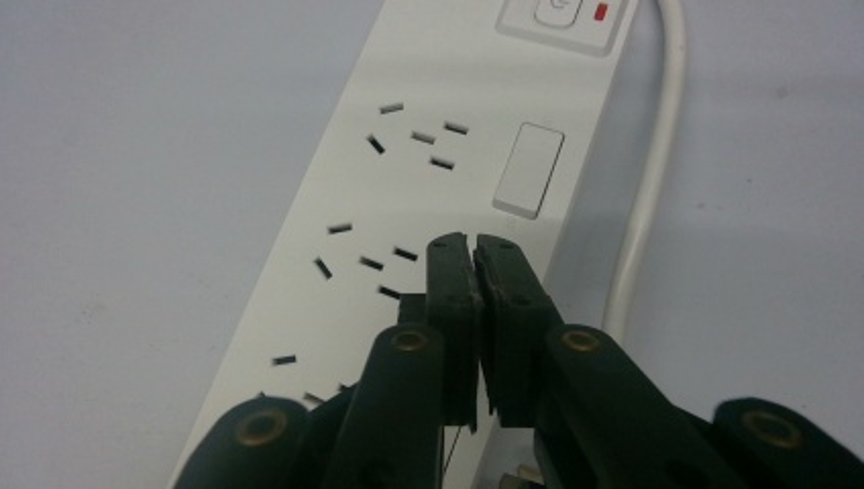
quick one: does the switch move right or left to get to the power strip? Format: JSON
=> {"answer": "left"}
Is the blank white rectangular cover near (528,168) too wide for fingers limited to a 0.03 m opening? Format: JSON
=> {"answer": false}
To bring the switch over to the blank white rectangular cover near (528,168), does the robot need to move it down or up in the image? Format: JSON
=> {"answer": "down"}
